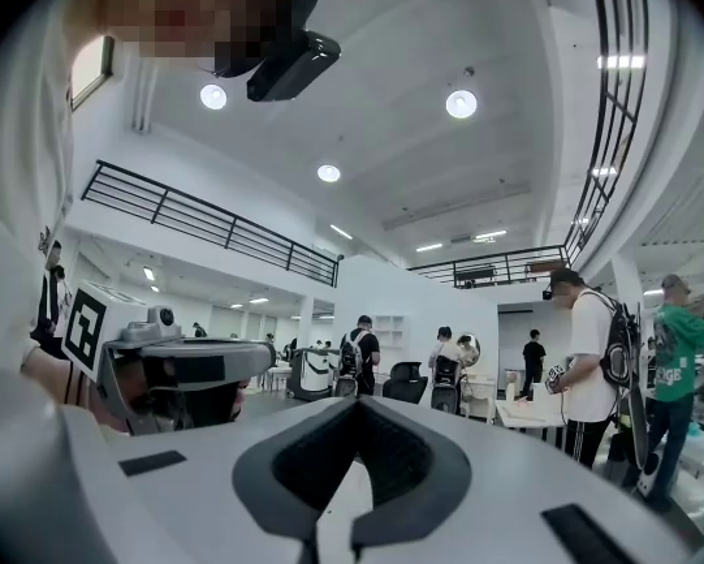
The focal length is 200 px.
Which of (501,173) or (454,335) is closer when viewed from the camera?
(454,335)

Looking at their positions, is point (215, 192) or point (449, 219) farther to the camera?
point (449, 219)

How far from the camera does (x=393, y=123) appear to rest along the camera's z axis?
3809 mm

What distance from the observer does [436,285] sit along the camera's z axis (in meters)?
3.67

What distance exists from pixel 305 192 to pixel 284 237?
175.0 centimetres

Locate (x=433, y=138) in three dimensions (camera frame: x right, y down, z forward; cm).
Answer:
(191.9, -349.5, 400.4)

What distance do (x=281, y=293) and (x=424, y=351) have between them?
3.54m

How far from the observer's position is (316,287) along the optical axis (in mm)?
5038

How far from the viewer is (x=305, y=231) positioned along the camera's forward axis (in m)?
5.53

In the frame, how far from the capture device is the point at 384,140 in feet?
13.96

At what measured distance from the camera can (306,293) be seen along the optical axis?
15.815 feet

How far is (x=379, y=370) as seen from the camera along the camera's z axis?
376.5 cm

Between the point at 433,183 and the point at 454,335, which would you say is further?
the point at 433,183

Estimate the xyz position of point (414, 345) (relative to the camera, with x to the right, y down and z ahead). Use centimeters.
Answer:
(120.1, 122.0, 353.1)

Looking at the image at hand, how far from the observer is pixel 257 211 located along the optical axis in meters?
4.49

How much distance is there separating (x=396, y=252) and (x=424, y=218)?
2.14 m

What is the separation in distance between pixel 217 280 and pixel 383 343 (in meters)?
3.92

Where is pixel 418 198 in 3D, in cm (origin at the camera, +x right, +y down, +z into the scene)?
(212.8, -274.4, 599.7)

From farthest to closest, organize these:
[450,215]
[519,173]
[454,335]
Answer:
1. [450,215]
2. [519,173]
3. [454,335]

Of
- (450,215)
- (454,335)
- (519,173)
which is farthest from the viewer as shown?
(450,215)

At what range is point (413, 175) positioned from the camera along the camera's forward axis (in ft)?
16.97

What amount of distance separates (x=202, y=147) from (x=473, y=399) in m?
7.45

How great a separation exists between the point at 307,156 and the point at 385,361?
17.865 feet
